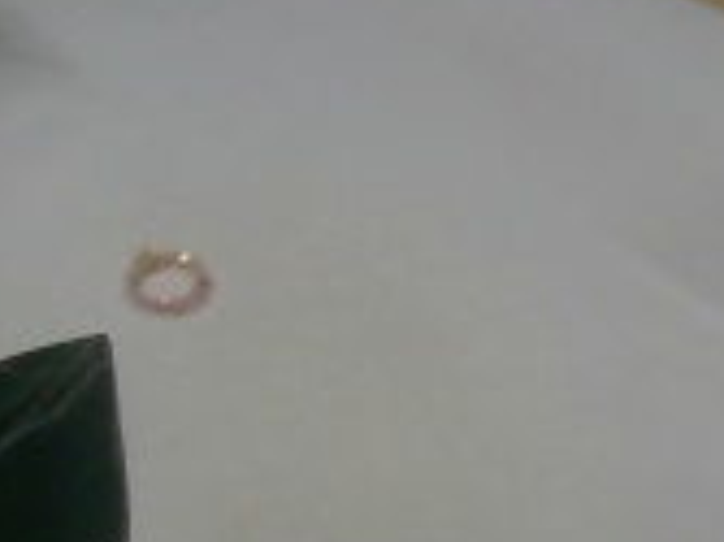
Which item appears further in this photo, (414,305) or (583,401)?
(414,305)

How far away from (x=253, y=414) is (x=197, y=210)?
102 millimetres

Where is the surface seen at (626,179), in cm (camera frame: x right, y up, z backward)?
(10.0, 3.4, -34.8)

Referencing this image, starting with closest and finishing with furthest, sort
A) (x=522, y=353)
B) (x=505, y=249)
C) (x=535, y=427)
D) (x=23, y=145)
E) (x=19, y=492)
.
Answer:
1. (x=19, y=492)
2. (x=535, y=427)
3. (x=522, y=353)
4. (x=505, y=249)
5. (x=23, y=145)

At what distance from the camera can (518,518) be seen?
0.22 metres

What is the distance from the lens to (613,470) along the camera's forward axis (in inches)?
9.16

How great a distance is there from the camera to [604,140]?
372mm

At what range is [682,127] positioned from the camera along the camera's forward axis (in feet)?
1.25

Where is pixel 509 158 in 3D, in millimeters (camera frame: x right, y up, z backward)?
(57, 43, -359)

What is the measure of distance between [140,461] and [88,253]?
3.71 inches

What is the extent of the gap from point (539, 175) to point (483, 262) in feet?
0.20

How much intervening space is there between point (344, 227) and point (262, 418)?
3.57 inches

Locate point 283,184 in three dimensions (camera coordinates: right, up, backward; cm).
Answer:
(-2.6, 3.0, -34.5)

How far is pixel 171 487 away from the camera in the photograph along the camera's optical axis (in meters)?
0.23

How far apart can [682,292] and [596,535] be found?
0.11 metres

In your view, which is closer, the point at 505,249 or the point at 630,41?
the point at 505,249

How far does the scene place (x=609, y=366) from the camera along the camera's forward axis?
0.26 meters

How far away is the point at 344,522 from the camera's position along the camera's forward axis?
222 millimetres

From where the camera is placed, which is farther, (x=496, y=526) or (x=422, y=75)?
(x=422, y=75)

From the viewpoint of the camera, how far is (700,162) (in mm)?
357

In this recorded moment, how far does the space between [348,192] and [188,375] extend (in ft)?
0.34

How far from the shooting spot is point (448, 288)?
295 millimetres

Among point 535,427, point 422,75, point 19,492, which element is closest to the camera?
point 19,492
